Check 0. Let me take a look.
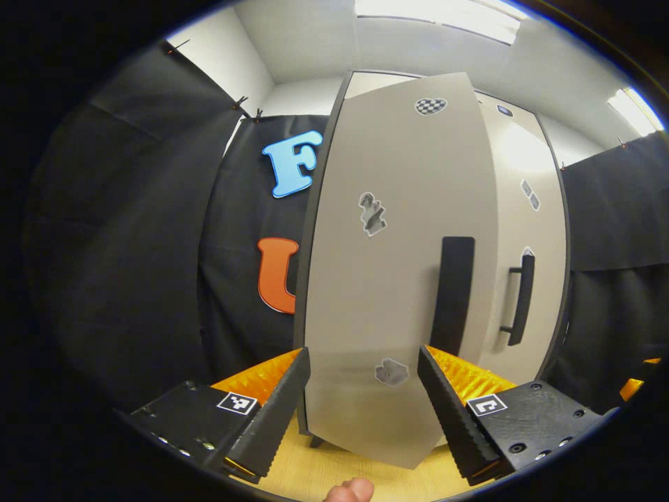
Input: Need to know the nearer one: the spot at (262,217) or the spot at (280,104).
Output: The spot at (262,217) and the spot at (280,104) differ in depth, and the closer of them is the spot at (262,217).
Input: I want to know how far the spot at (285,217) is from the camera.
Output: The spot at (285,217) appears at a camera distance of 32.0 in.
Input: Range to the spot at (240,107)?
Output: The spot at (240,107) has a depth from the camera of 31.6 in.
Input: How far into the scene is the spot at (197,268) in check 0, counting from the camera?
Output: From the lens, the spot at (197,268) in check 0 is about 30.0 in away.
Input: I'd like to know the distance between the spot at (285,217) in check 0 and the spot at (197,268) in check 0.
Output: The spot at (285,217) in check 0 and the spot at (197,268) in check 0 are 16.6 in apart.
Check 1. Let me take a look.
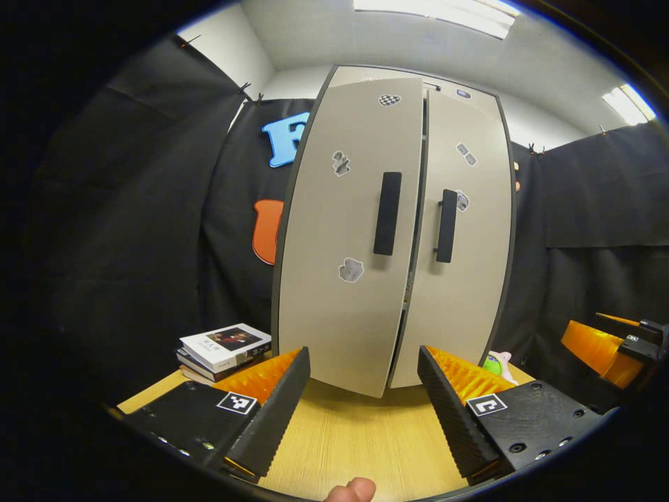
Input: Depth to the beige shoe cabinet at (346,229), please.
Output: The depth of the beige shoe cabinet at (346,229) is 14.5 in.
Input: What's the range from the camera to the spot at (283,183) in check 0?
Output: The image puts the spot at (283,183) in check 0 at a depth of 33.1 in.
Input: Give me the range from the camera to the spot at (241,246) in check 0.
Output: In camera coordinates, the spot at (241,246) in check 0 has a depth of 31.4 in.
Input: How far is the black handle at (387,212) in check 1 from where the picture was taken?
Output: The image puts the black handle at (387,212) in check 1 at a depth of 13.1 in.
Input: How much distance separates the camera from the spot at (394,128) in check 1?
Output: From where the picture was taken, the spot at (394,128) in check 1 is about 13.3 in away.
